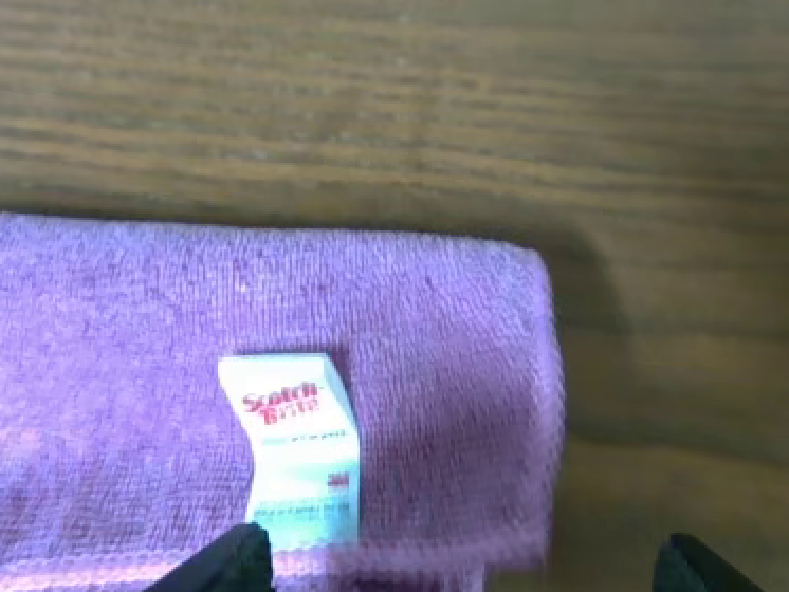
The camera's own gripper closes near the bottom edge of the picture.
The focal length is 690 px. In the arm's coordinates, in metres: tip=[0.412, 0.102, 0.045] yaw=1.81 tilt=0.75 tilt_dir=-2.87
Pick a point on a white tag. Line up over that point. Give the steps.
White tag: pixel (282, 387)
Going straight down, the gripper lands at: (465, 580)
Error right in the image ≈ -0.032 m
Error up in the image ≈ 0.032 m
Image right, in the arm's axes = (cos(yaw), sin(yaw)) = (cos(1.81), sin(1.81)) = (-0.237, 0.972)
Image up, in the arm's axes = (-sin(yaw), cos(yaw)) = (-0.972, -0.237)
Move = error right · image right + error up · image up = -0.032 · (-0.237, 0.972) + 0.032 · (-0.972, -0.237) = (-0.024, -0.039) m
New position = tip + move = (0.412, 0.102) + (-0.024, -0.039) = (0.388, 0.063) m
Distance to move = √((-0.024)² + (-0.039)²) = 0.046 m
Lined up before the move (within 0.02 m)? 0.046 ≥ 0.02, so no
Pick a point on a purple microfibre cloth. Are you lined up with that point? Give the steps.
Purple microfibre cloth: pixel (24, 451)
Going straight down, the gripper lands at: (465, 580)
Error right in the image ≈ -0.085 m
Error up in the image ≈ 0.023 m
Image right, in the arm's axes = (cos(yaw), sin(yaw)) = (cos(1.81), sin(1.81)) = (-0.237, 0.972)
Image up, in the arm's axes = (-sin(yaw), cos(yaw)) = (-0.972, -0.237)
Move = error right · image right + error up · image up = -0.085 · (-0.237, 0.972) + 0.023 · (-0.972, -0.237) = (-0.002, -0.088) m
New position = tip + move = (0.412, 0.102) + (-0.002, -0.088) = (0.410, 0.014) m
Distance to move = √((-0.002)² + (-0.088)²) = 0.088 m
Lined up (within 0.02 m)? 0.088 ≥ 0.02, so no
